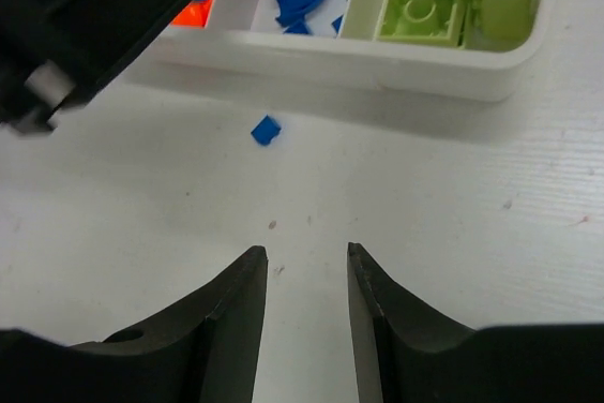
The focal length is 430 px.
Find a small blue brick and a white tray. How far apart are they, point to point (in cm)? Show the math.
Small blue brick: pixel (268, 129), depth ≈ 25.6 cm
White tray: pixel (241, 40), depth ≈ 20.2 cm
Difference in the image plane ≈ 3.4 cm
Depth difference = 25.6 - 20.2 = 5.4 cm
Distance = √(difference in the image plane² + depth difference²) = √(3.4² + 5.4²) = 6.4 cm
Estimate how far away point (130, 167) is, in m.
0.310
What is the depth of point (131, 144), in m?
0.313
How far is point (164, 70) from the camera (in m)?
0.309
